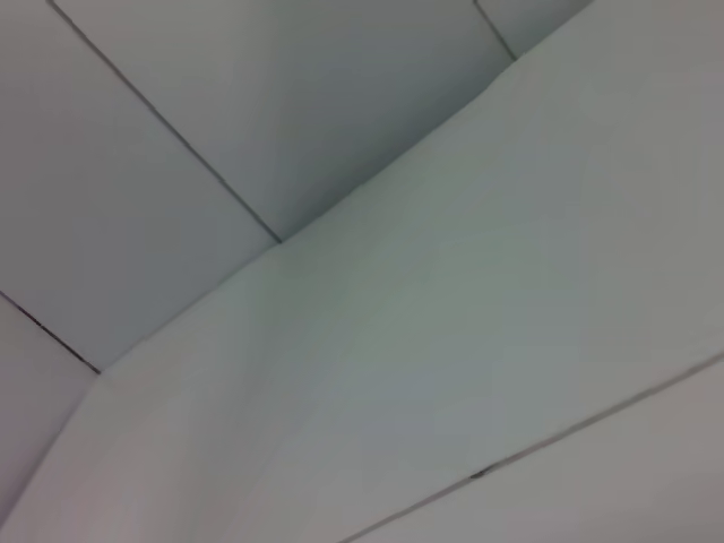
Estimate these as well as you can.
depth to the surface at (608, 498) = 11.5 inches.
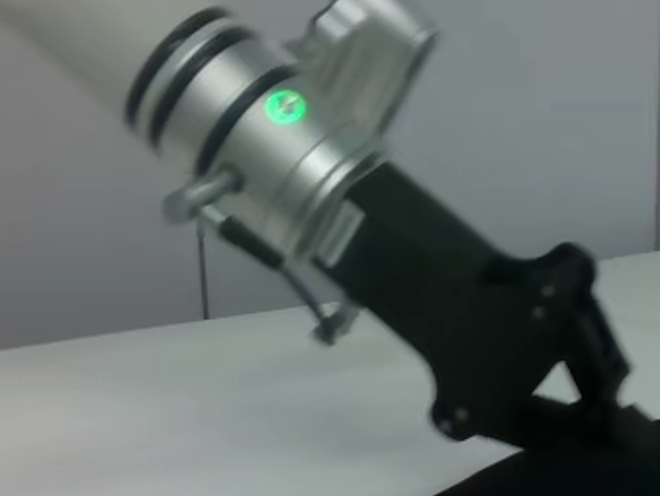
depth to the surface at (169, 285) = 35.6 inches.
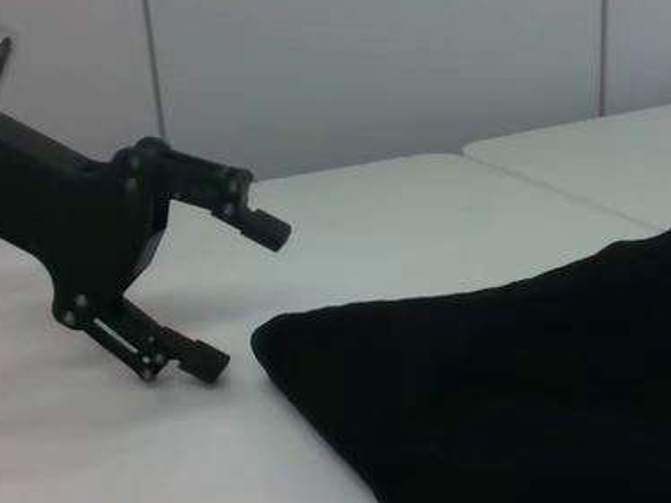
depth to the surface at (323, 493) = 15.9 inches.
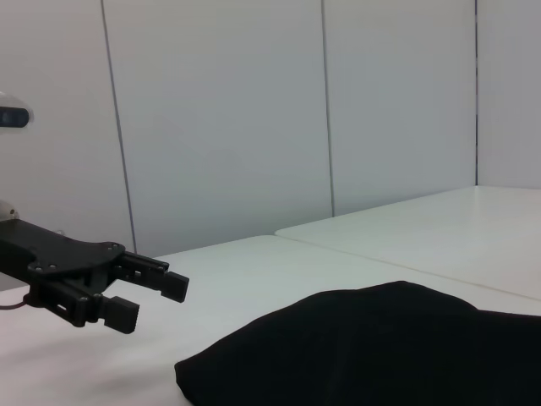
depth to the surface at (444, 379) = 14.5 inches.
